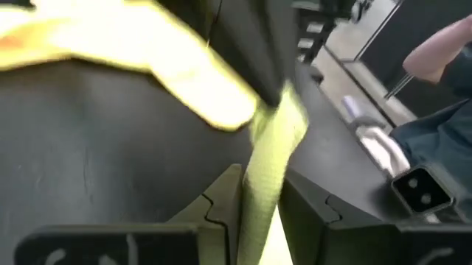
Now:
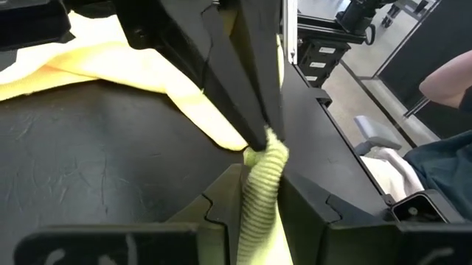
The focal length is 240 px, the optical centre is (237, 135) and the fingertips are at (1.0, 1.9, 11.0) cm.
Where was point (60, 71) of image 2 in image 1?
[25, 46]
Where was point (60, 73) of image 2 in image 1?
[25, 49]
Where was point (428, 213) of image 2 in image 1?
[428, 183]
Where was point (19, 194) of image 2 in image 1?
out of view
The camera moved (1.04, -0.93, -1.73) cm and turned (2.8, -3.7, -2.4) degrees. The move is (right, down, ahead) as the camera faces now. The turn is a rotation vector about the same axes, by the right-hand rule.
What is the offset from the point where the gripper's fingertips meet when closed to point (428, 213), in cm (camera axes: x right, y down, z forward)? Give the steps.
In image 1: (428, 183)
Lens distortion: small
Corrected for the turn = (428, 183) rotated by (-2.8, 3.7, 2.4) degrees = (455, 207)
Parallax in x = 455 - 428 = 27 px
Pixels from centre = 455 - 237 = 218 px
Depth = (focal length * move right - pixels from centre * move ahead) / parallax = (240 * 1.04 - 218 * (-1.73)) / 27 = (249.6 - (-377.14)) / 27 = 626.74 / 27 = 23.2 cm
Right of the camera: about 18.7 cm
Down from the camera: about 7.6 cm
From the fingertips = (right, down, depth) - fingertips = (18.7, 7.6, 23.2) - (1.0, 1.9, 11.0) = (17.7, 5.7, 12.2) cm
Would closing now pinch that exact spot? no
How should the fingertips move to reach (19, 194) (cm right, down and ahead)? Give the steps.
In image 1: out of view, so can't triangulate
Depth: about 18.7 cm
Right of the camera: about -17.3 cm
Down from the camera: about 4.7 cm
From the fingertips = (right, down, depth) - fingertips = (-17.3, 4.7, 18.7) - (1.0, 1.9, 11.0) = (-18.3, 2.8, 7.7) cm
Would closing now pinch that exact spot? no
